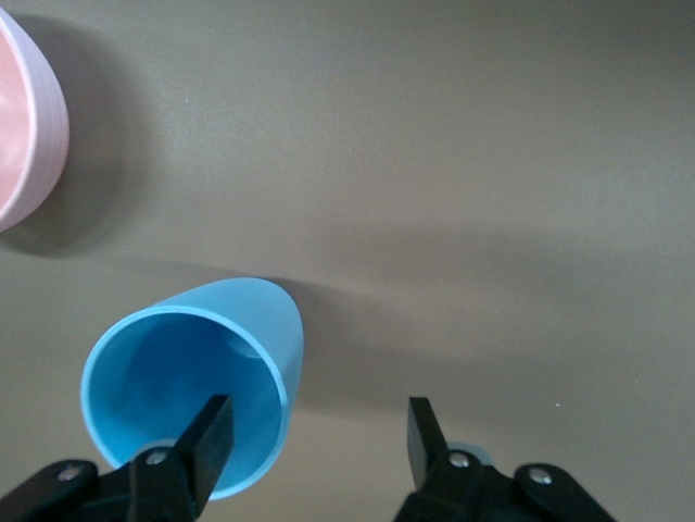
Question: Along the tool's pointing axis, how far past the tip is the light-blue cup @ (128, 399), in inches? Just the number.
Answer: 0.5

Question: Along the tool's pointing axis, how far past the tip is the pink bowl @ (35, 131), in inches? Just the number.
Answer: 1.4

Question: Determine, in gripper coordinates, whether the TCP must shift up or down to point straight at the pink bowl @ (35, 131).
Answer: up

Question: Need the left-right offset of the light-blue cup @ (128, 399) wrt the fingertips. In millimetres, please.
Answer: 82 to the left

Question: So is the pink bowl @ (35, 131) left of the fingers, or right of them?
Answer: left

